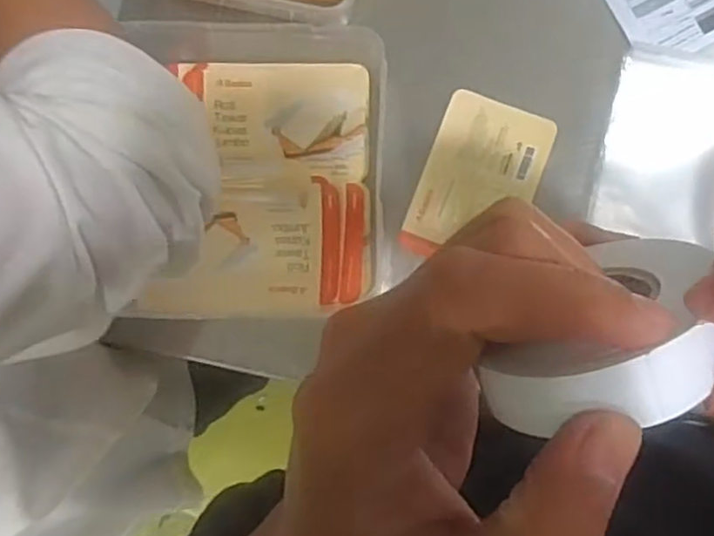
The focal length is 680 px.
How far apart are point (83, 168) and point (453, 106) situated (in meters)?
0.285

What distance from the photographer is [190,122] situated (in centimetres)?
34.9

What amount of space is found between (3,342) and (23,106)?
97 millimetres

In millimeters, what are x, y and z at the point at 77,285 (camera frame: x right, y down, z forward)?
(-111, 5, 303)

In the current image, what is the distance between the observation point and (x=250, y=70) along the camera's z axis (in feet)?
1.665

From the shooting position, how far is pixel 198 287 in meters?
0.486

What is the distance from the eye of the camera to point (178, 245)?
34.9cm

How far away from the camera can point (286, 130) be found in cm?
50.5

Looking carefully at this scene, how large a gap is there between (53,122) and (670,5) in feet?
1.401

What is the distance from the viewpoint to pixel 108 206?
0.310 metres

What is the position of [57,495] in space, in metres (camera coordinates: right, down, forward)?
(-0.187, 0.144, 0.489)

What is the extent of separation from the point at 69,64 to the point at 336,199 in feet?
0.667

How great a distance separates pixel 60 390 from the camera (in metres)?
0.509

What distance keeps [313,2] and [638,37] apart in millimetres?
245

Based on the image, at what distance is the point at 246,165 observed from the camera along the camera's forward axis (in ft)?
1.666

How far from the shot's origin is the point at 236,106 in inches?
20.03

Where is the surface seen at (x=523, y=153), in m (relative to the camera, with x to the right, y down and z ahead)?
(0.127, -0.087, 0.496)

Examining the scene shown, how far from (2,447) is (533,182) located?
384 millimetres
